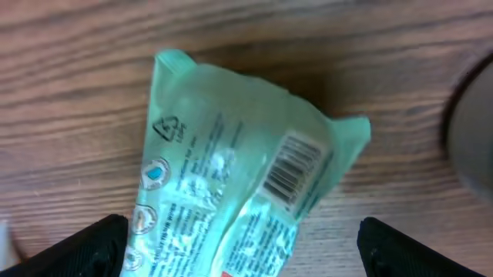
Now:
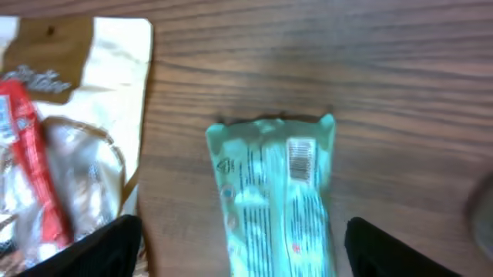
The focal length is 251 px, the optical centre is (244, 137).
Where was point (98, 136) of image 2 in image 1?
out of view
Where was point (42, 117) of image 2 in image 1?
out of view
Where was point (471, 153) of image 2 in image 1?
[428, 45]
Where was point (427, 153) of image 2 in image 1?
[361, 64]
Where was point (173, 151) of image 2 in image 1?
[20, 162]
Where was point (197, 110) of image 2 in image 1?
[19, 95]
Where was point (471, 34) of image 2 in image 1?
out of view
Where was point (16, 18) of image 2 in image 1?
out of view
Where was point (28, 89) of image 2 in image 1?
out of view
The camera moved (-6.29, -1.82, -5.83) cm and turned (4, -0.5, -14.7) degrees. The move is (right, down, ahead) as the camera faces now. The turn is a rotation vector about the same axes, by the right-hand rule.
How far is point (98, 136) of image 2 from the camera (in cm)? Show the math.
Same point in image 1: out of view, so can't triangulate
Depth ≈ 17.4 cm
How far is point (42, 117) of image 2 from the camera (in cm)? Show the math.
Same point in image 1: out of view, so can't triangulate
Depth ≈ 16.9 cm
